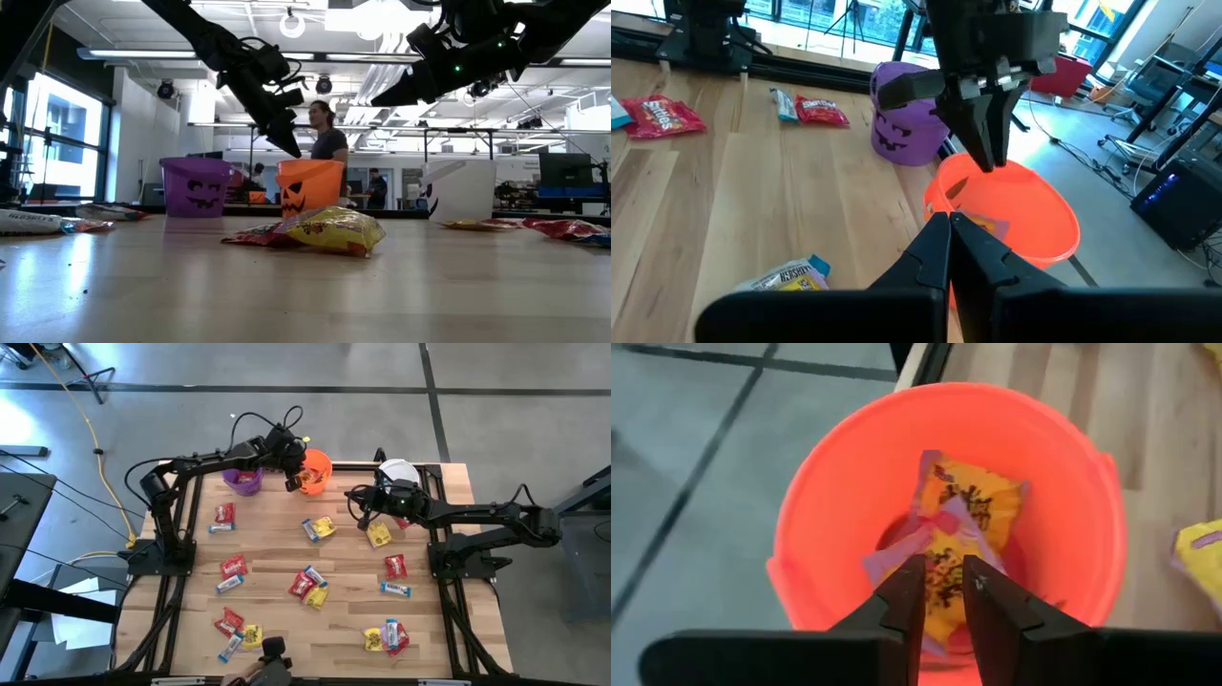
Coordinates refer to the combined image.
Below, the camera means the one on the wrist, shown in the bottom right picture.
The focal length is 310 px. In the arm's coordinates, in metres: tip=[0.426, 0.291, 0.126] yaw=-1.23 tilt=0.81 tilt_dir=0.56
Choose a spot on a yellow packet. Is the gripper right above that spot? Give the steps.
Yellow packet: at (964, 514)
Where the gripper would land: (972, 616)
Error right in the picture: about 0.002 m
Error up in the picture: about 0.054 m
Picture right, in the arm's axes = (cos(yaw), sin(yaw)) = (cos(-1.23), sin(-1.23)) = (0.334, -0.942)
Picture up, in the arm's axes = (-sin(yaw), cos(yaw)) = (0.942, 0.334)
Move = error right * picture right + error up * picture up = 0.002 * (0.334, -0.942) + 0.054 * (0.942, 0.334) = (0.052, 0.016) m
New position = tip + move = (0.426, 0.291) + (0.052, 0.016) = (0.478, 0.307) m
Length of the move = sqrt(0.052^2 + 0.016^2) = 0.054 m
Lined up (within 0.02 m)? 0.054 >= 0.02, so no
